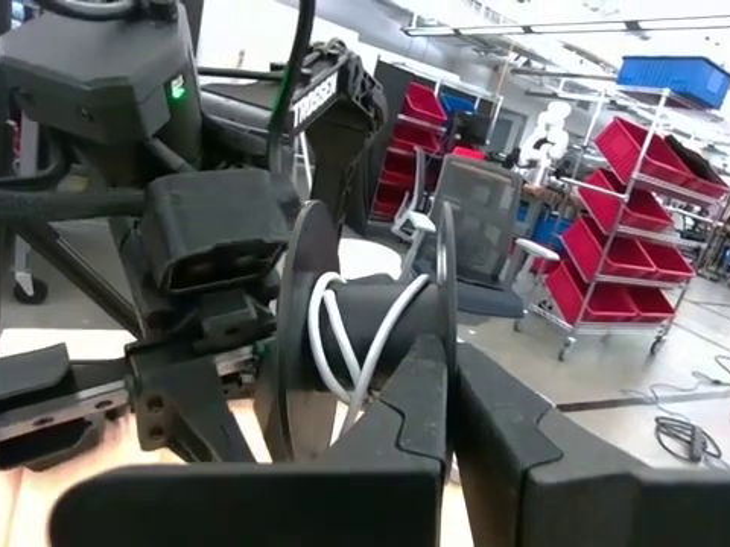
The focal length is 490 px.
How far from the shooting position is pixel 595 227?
3.16 meters

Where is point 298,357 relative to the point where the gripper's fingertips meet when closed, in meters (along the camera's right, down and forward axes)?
(-0.034, 0.001, 0.010)

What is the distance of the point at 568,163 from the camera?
3511 millimetres

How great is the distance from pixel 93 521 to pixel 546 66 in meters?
6.04

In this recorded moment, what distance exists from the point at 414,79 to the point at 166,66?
203.53 inches

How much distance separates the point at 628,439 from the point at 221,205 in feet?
8.94

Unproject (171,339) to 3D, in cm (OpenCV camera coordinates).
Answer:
(-8.1, 2.8, 21.3)

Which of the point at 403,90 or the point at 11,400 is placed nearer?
the point at 11,400

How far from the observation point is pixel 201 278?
0.690 ft

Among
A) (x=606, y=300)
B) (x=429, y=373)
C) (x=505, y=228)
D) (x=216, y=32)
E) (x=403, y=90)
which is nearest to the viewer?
(x=429, y=373)

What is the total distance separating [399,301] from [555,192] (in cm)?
368.4

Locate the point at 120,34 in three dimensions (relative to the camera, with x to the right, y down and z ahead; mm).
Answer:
(-99, -97, 207)

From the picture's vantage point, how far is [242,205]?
0.669ft

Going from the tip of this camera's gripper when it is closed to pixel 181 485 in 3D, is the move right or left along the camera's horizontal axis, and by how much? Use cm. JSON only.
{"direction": "left", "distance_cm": 3.1}

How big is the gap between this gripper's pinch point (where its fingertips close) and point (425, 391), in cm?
3.3

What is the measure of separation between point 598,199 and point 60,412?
330.0 centimetres

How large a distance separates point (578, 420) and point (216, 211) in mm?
2650

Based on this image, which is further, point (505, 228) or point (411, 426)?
point (505, 228)

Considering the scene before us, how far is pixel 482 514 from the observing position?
0.07 meters

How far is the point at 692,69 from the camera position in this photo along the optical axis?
263.8cm

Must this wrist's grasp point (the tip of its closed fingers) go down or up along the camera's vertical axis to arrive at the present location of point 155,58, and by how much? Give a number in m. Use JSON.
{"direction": "up", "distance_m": 0.107}

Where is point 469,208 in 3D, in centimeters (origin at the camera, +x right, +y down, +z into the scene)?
(59.0, -36.4, 274.5)

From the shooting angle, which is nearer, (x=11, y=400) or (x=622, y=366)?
(x=11, y=400)

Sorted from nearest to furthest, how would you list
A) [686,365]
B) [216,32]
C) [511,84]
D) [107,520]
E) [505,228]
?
[107,520] < [505,228] < [686,365] < [216,32] < [511,84]

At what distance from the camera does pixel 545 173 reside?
3473mm

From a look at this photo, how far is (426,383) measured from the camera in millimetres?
79

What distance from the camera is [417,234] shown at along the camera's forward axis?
239.7cm
